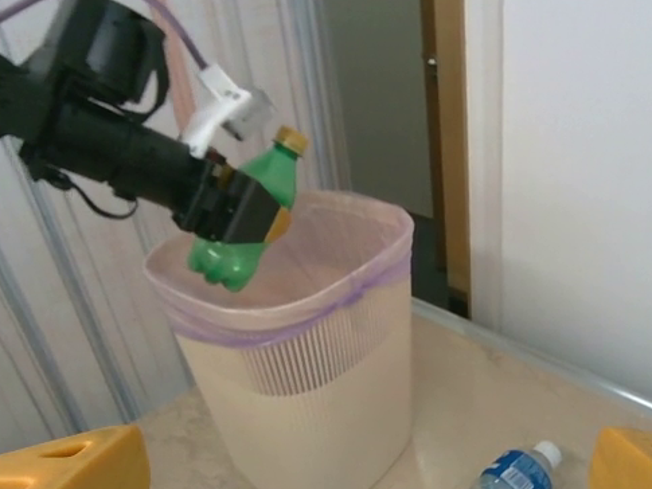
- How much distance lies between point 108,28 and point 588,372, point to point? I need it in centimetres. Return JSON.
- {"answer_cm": 71.2}
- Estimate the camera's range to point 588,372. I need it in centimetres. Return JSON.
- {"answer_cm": 72.6}
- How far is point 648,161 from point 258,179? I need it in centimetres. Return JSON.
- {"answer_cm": 47.8}
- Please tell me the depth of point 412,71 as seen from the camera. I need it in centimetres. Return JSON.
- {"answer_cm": 257.6}
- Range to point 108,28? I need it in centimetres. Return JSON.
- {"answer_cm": 38.7}
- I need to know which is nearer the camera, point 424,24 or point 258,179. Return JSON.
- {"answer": "point 258,179"}
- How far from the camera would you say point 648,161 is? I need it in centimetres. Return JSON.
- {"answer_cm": 62.2}
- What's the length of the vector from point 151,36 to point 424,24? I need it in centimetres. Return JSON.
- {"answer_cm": 199.1}
